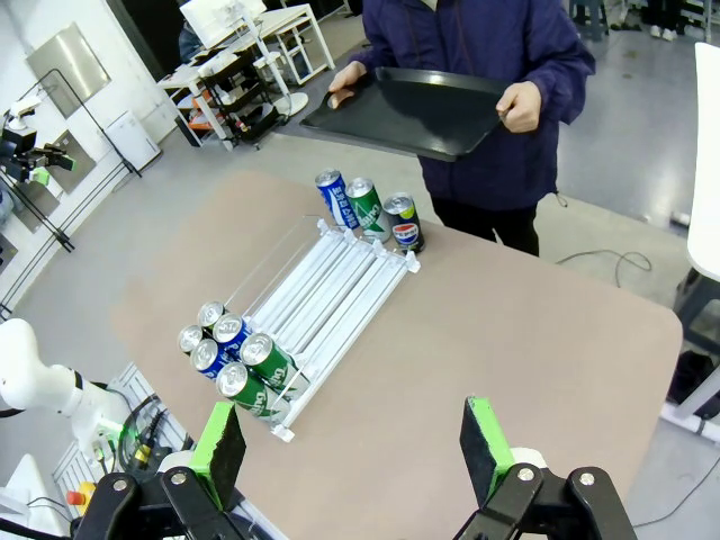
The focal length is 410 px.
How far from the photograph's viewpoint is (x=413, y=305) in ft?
2.253

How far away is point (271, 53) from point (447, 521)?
3.423 meters

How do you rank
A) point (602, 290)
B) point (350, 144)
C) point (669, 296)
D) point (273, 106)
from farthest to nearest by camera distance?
1. point (273, 106)
2. point (350, 144)
3. point (669, 296)
4. point (602, 290)

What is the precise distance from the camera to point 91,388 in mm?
840

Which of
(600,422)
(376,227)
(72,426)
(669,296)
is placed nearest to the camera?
(600,422)

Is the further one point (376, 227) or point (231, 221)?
point (231, 221)

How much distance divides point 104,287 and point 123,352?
2.495 ft

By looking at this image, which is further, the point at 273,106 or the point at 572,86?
the point at 273,106

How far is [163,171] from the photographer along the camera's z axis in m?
3.333

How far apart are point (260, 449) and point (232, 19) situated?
122.78 inches

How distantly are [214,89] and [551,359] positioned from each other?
9.714 ft

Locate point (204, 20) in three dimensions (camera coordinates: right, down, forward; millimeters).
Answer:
(-1143, -1903, 2420)

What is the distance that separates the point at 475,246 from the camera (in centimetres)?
71.4

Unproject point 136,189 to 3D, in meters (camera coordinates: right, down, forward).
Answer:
(-2.074, -0.845, 3.347)

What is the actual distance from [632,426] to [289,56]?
3.627 meters

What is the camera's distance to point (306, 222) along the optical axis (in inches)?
35.57

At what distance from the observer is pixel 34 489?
30.83 inches

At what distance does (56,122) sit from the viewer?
286.2 cm

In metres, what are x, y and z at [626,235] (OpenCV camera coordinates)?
(1.217, -0.206, 1.595)

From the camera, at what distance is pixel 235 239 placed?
3.140 feet

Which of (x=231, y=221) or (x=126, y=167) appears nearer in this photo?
(x=231, y=221)

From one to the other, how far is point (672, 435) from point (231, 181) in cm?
173.1

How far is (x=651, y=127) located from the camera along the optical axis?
1924 millimetres
